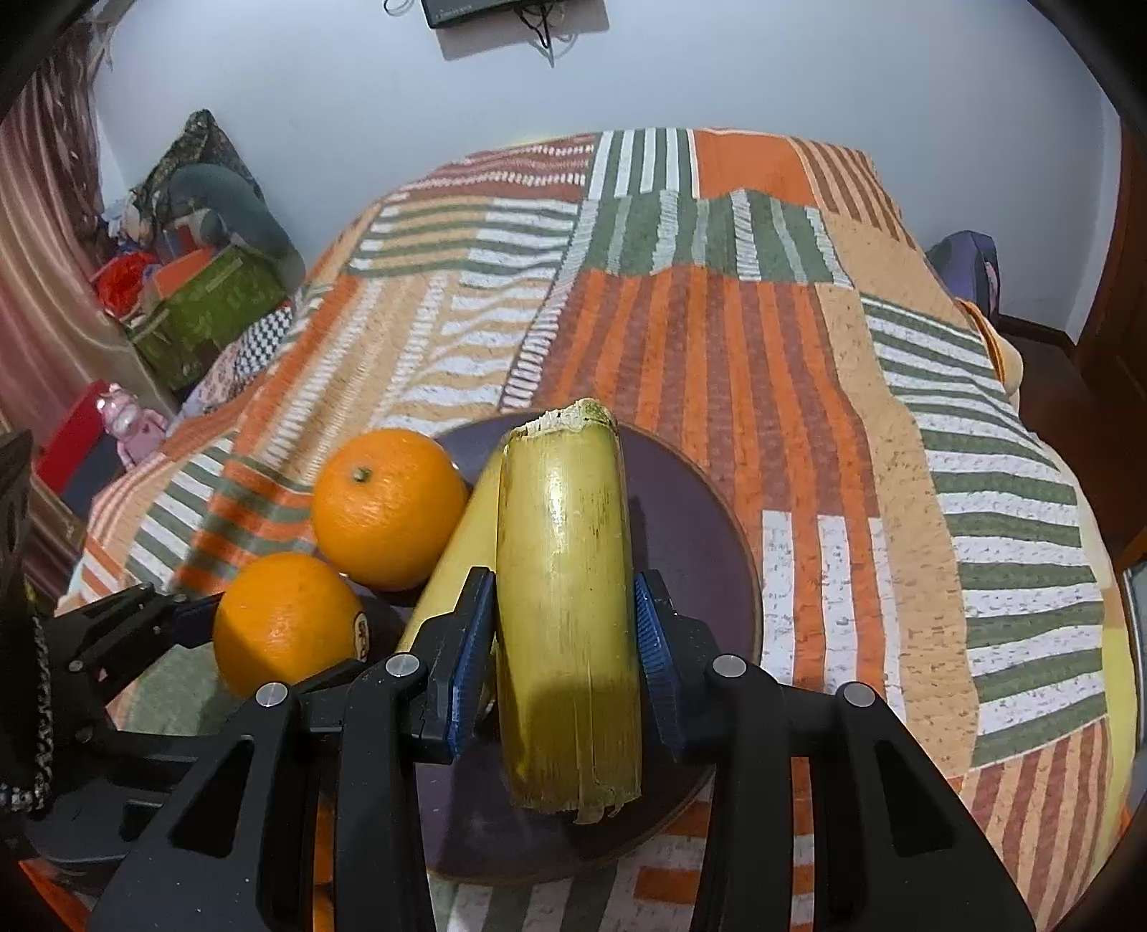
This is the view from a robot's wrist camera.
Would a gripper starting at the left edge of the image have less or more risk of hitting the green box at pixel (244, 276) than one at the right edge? more
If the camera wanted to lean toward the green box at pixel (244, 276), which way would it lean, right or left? left
